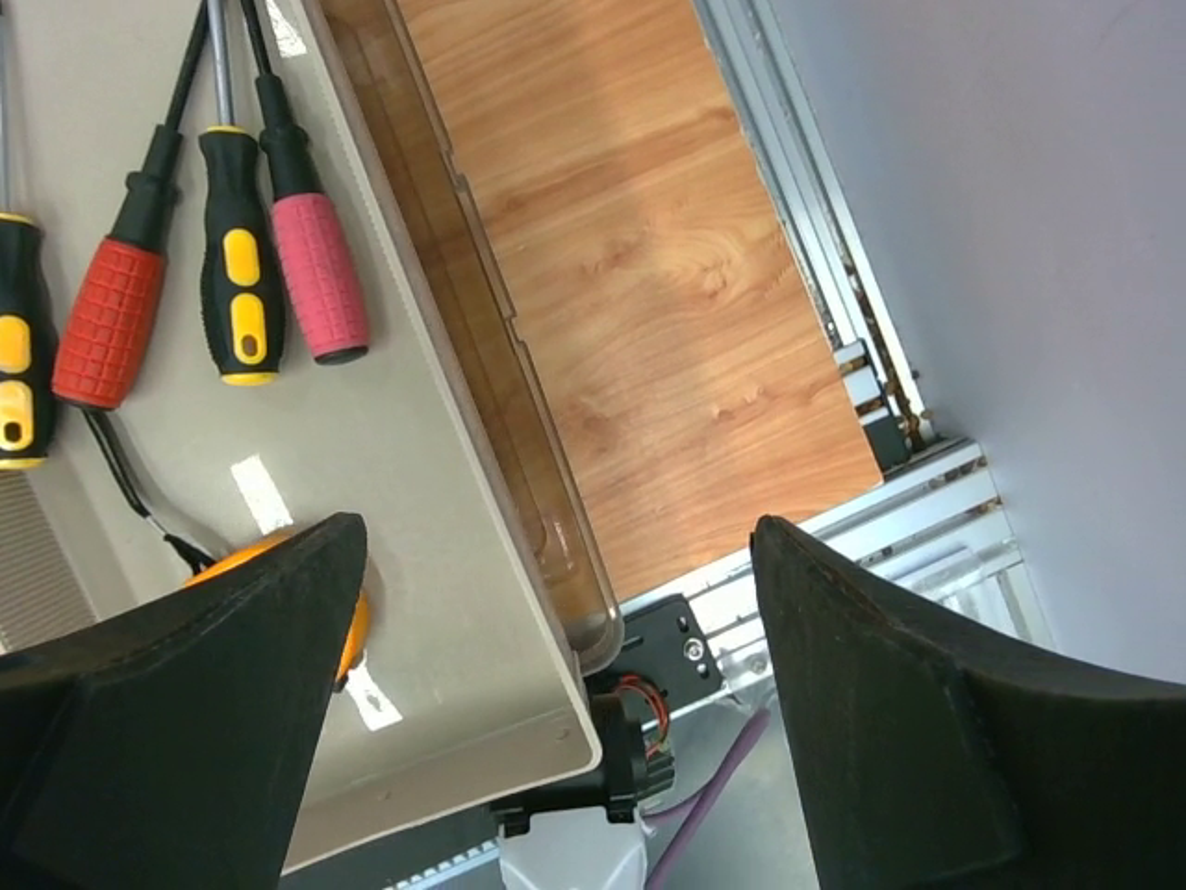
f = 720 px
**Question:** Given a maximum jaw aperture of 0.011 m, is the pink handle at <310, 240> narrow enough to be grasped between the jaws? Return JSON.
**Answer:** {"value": false}

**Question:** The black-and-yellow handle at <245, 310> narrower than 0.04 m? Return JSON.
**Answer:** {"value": true}

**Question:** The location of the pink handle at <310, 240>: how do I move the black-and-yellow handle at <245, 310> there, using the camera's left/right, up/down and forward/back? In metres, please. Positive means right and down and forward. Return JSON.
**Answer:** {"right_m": 0.020, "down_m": -0.023, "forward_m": 0.003}

